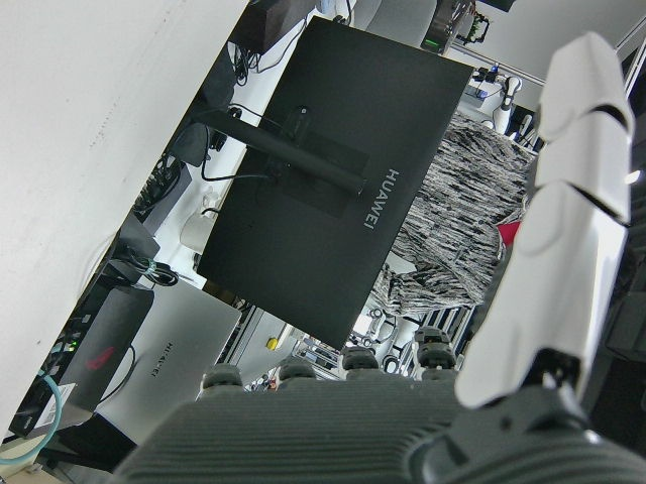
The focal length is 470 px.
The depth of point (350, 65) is 83.8 cm.
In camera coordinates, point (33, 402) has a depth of 69.6 cm.
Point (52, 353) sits 69.2 cm from the camera.
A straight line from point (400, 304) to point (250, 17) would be 96.3 cm long.
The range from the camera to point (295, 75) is 86.2 cm.
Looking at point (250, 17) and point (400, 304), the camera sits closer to point (250, 17).
